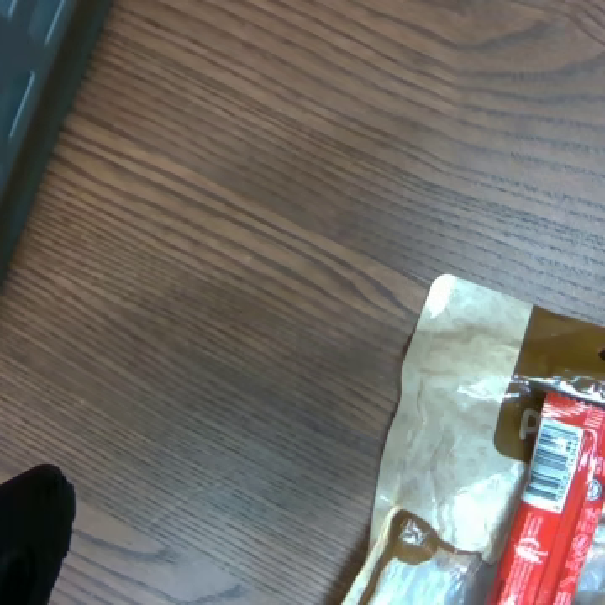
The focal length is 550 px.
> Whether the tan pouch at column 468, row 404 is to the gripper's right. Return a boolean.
true
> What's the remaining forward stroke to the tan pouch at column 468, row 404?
approx. 0.121 m
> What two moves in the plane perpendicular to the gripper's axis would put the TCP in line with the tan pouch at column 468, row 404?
right: 0.051 m, then down: 0.070 m
